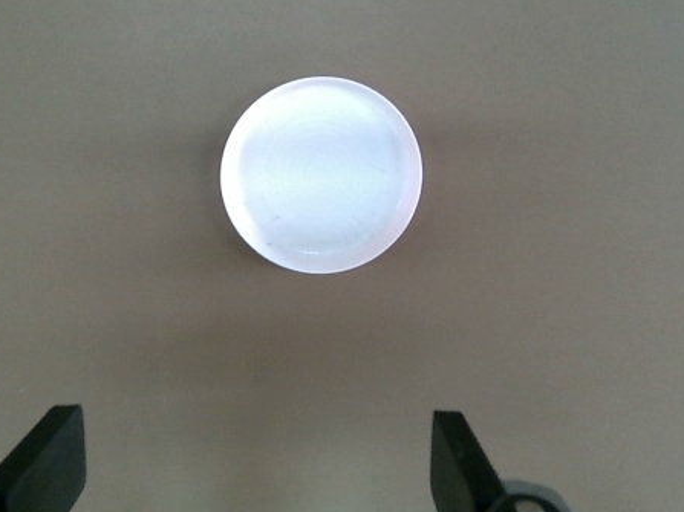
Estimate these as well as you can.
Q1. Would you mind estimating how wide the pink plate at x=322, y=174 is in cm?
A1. 18.5

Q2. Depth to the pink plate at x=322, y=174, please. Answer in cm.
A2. 55.9

